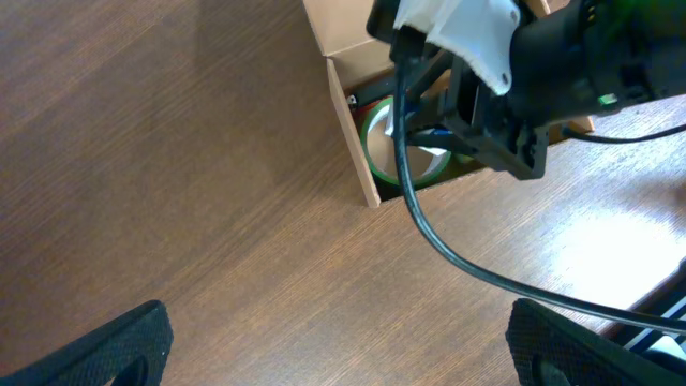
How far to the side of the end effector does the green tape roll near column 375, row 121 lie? right by 3.3cm
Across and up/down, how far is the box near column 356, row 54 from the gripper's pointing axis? right by 1.1cm and up by 4.8cm
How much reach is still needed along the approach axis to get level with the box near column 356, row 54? 26.2cm
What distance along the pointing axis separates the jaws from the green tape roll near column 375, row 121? 29.5cm
